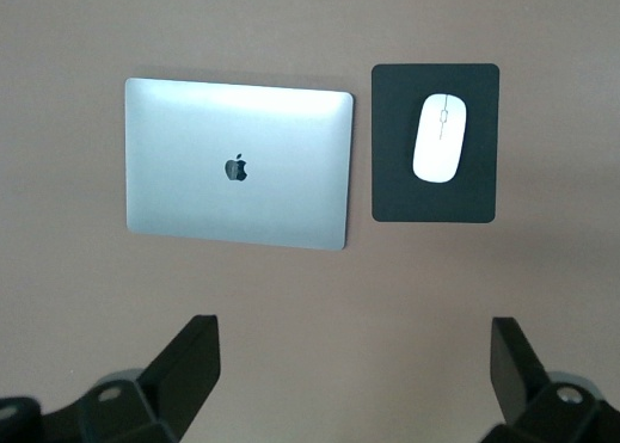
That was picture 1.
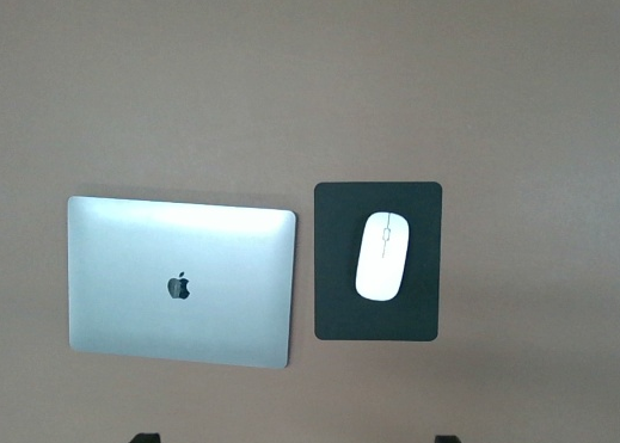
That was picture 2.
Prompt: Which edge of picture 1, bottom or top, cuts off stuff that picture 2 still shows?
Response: top

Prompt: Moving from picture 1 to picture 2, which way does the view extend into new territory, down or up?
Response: up

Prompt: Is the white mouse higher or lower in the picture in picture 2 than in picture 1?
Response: lower

